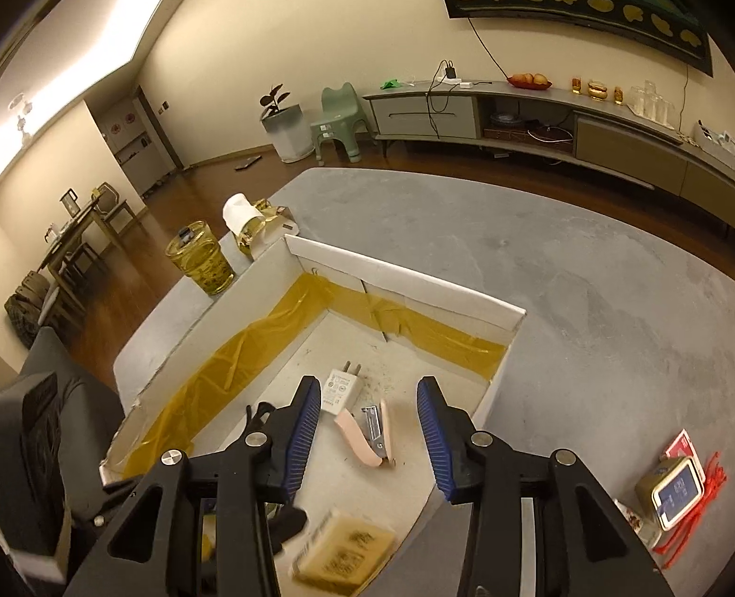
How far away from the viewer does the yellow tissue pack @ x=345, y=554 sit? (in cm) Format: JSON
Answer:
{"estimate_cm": 15.8}
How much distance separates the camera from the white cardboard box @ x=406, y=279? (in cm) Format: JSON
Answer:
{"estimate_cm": 19.5}
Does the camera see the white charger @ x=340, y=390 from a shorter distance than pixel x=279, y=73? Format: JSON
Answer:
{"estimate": true}
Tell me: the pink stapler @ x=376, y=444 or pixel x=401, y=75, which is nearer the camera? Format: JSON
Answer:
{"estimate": "pink stapler @ x=376, y=444"}
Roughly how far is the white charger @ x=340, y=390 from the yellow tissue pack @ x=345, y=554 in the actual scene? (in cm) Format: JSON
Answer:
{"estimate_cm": 14.9}
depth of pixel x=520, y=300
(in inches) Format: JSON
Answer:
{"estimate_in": 11.5}
